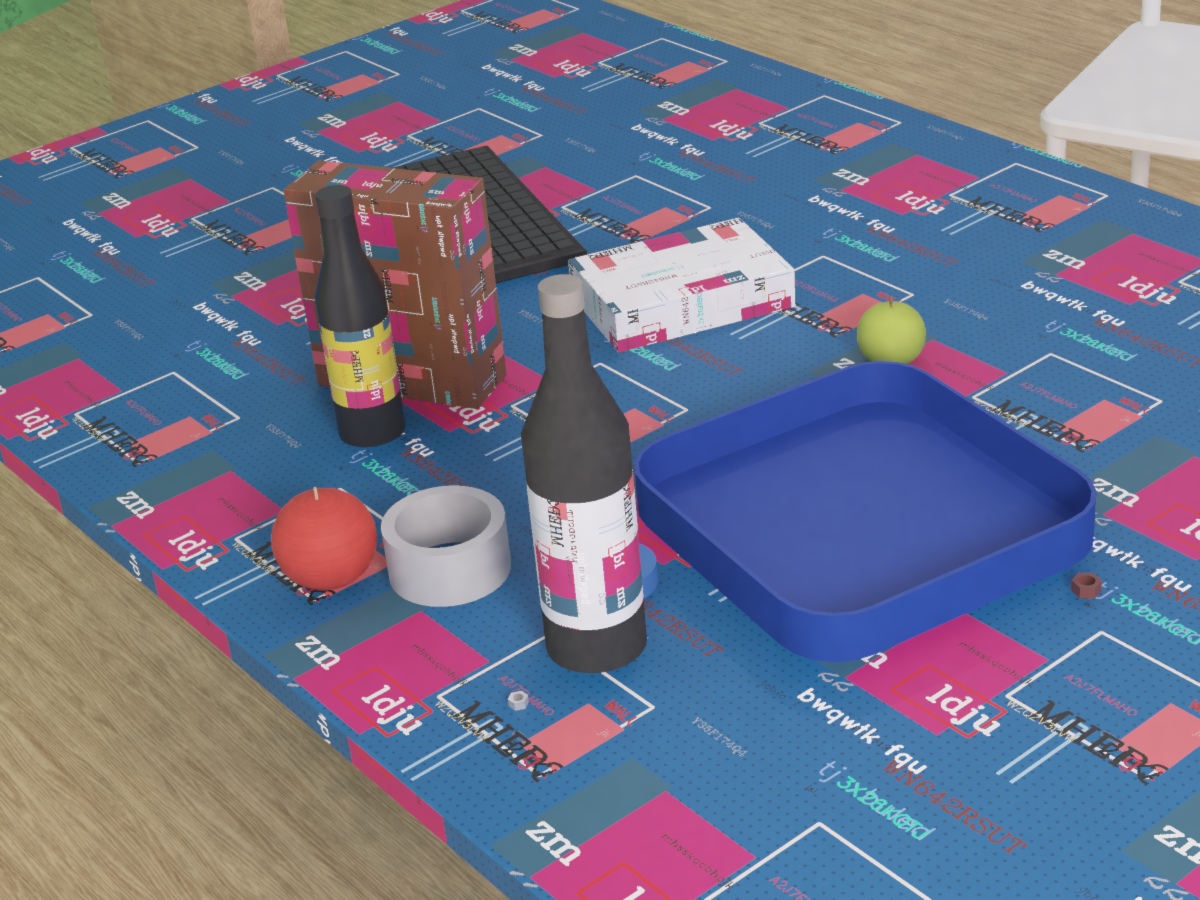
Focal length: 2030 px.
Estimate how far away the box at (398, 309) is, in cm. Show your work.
Real size: about 21.0 cm
Edge pixels: (381, 167), (409, 398)
Size in pixels = sqrt((409 - 381)^2 + (398 - 167)^2) = 233 px
Depth = focal length * real size / size in pixels = 2030 * 21.0 / 233 = 183.0 cm
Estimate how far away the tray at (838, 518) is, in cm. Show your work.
Real size: about 29.8 cm
Edge pixels: (698, 572), (1038, 443)
Size in pixels = sqrt((1038 - 698)^2 + (572 - 443)^2) = 364 px
Depth = focal length * real size / size in pixels = 2030 * 29.8 / 364 = 166.2 cm
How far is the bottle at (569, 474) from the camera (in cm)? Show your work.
Real size: about 7.4 cm
Edge pixels: (526, 479), (632, 467)
Size in pixels = sqrt((632 - 526)^2 + (479 - 467)^2) = 107 px
Depth = focal length * real size / size in pixels = 2030 * 7.4 / 107 = 140.4 cm
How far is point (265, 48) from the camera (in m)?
3.398
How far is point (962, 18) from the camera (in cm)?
446.4
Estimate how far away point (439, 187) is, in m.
1.749
